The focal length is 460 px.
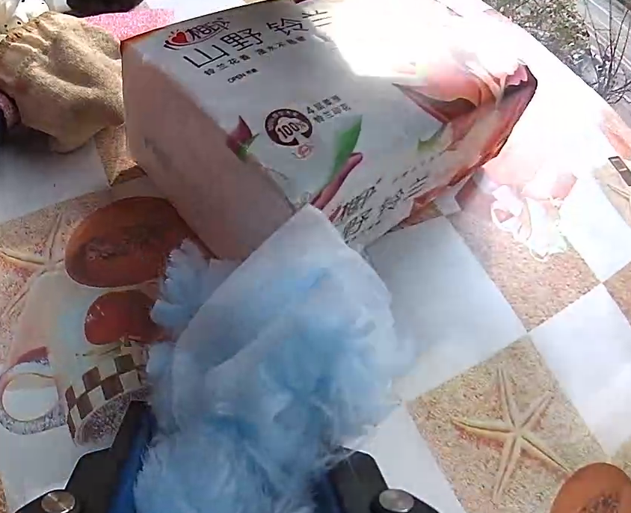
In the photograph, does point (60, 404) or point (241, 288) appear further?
point (60, 404)

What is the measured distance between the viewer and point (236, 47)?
13.5 cm

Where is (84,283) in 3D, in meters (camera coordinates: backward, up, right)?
(-0.151, -0.009, -0.083)

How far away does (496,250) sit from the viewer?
198mm

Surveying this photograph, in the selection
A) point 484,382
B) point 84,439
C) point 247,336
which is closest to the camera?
point 247,336

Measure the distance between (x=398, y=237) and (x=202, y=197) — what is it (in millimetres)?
84

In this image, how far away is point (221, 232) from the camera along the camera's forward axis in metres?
0.15

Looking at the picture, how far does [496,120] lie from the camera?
17.9cm

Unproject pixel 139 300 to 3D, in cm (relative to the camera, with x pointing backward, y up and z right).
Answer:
(-15.1, -1.5, -6.1)

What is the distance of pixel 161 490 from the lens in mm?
82

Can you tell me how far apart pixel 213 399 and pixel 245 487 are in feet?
0.07

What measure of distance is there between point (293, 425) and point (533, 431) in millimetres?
108

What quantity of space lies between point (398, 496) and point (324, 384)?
1.15 inches

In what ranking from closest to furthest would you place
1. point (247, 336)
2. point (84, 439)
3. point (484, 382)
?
1. point (247, 336)
2. point (84, 439)
3. point (484, 382)

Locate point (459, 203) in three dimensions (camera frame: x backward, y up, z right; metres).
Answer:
(-0.211, 0.026, 0.069)

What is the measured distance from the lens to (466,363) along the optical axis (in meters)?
0.16

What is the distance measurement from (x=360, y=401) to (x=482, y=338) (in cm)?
9.0

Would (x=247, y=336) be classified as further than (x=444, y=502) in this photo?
No

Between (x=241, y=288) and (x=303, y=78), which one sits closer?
(x=241, y=288)

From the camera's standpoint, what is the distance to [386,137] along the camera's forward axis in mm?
128

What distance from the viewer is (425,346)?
6.42 inches

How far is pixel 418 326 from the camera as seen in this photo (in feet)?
0.55

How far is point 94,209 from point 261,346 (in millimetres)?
115
